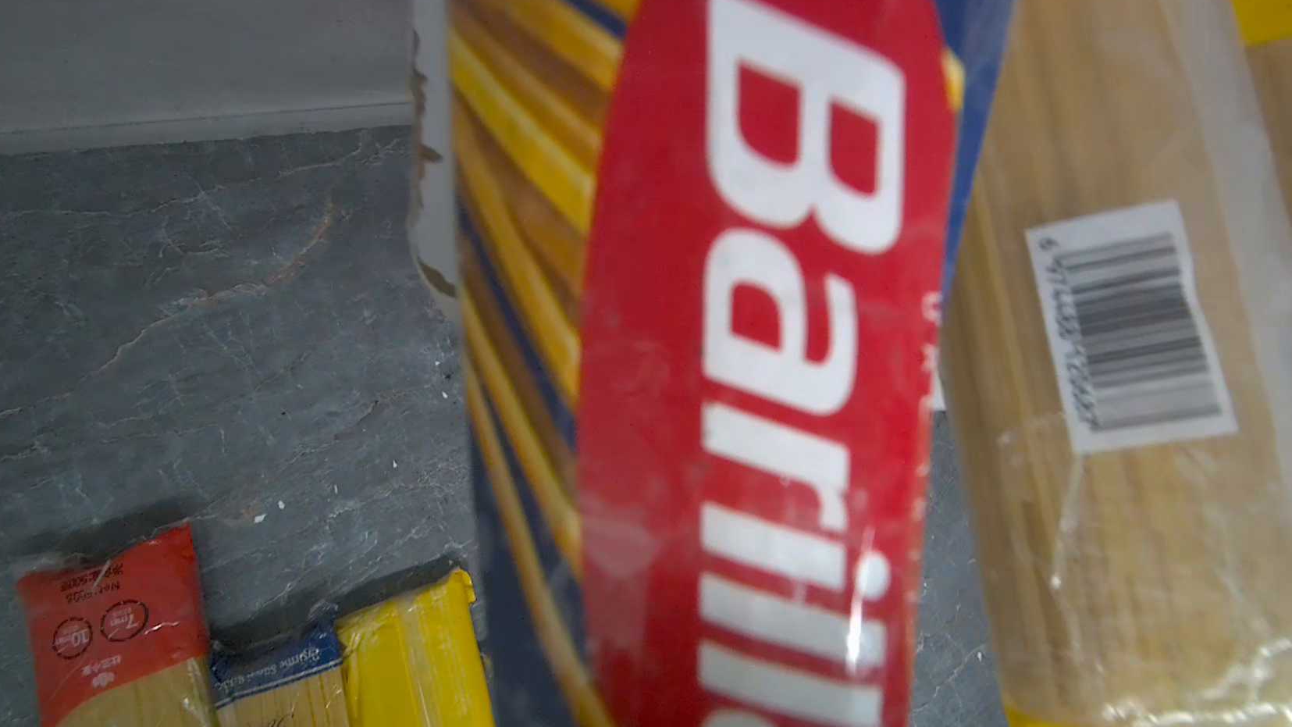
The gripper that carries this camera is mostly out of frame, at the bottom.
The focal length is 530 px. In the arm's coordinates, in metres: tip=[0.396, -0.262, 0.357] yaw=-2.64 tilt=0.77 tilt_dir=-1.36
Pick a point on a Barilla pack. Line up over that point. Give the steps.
Barilla pack: at (676, 628)
Spot straight below the gripper: (584, 559)
Offset right in the image: about -0.016 m (as if seen from straight overhead; perspective puts the point's pixel right of the landing spot)
Offset up in the image: about 0.016 m (as if seen from straight overhead; perspective puts the point's pixel below the landing spot)
Image right, in the arm's axes = (cos(yaw), sin(yaw)) = (cos(-2.64), sin(-2.64)) = (-0.877, -0.481)
Image up, in the arm's axes = (-sin(yaw), cos(yaw)) = (0.481, -0.877)
Move = offset right * image right + offset up * image up = -0.016 * (-0.877, -0.481) + 0.016 * (0.481, -0.877) = (0.022, -0.006) m
New position = tip + move = (0.396, -0.262) + (0.022, -0.006) = (0.418, -0.268) m
Distance to move = sqrt(0.022^2 + (-0.006)^2) = 0.023 m
Lined up before the move (within 0.02 m)? 0.023 >= 0.02, so no
